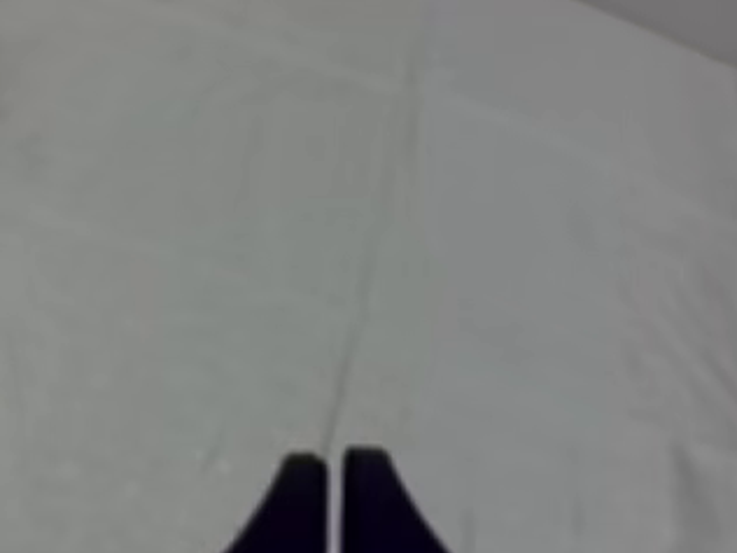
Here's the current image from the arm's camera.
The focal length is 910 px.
**Question:** is the camera less than 40 centimeters away from the spot at (x=413, y=26)
[a] No [b] Yes
**Answer:** [a]

**Question:** Range to the spot at (x=327, y=124)?
[a] 17.9 centimeters [b] 28.0 centimeters [c] 43.9 centimeters
**Answer:** [c]

**Question:** What depth would a depth sensor at the camera report for the spot at (x=476, y=383)?
[a] 34.7 centimeters [b] 72.2 centimeters
**Answer:** [a]

**Question:** Is the distance from the camera to the spot at (x=698, y=194) greater than the distance to the spot at (x=693, y=8)?
[a] No [b] Yes
**Answer:** [a]

**Question:** The spot at (x=360, y=500) or the spot at (x=656, y=201), which one's closer?
[a] the spot at (x=656, y=201) [b] the spot at (x=360, y=500)
**Answer:** [b]

**Question:** What is the true 3D distance from the spot at (x=413, y=26) to the spot at (x=693, y=8)?
[a] 21.8 centimeters [b] 11.5 centimeters
**Answer:** [a]

